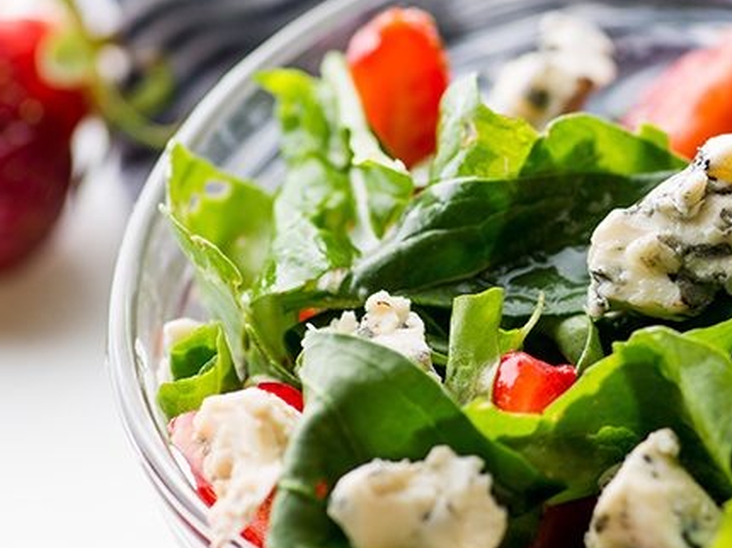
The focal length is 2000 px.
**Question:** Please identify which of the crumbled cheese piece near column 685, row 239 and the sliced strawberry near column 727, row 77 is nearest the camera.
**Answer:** crumbled cheese piece

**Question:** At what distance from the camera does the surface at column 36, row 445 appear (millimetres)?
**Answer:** 346

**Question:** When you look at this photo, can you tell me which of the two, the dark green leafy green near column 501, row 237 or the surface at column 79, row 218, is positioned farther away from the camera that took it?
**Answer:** surface at column 79, row 218

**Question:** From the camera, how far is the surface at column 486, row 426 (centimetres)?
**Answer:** 24.9

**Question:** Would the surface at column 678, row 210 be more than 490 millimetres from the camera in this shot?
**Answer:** No.

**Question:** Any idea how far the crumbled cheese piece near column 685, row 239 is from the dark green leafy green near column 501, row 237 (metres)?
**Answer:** 0.031

